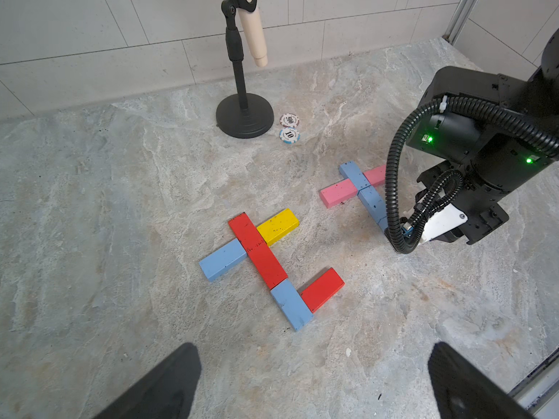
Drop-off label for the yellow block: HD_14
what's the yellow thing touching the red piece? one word Block
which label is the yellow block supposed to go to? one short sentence The yellow block goes to HD_14.
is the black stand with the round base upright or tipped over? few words Standing upright
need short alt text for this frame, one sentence Colored blocks laid out in patterns on a gray stone-look surface, with a black robotic device at the right and a black stand at the back.
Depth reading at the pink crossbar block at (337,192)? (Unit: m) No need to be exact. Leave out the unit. 0.41
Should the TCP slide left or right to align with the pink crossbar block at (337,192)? right
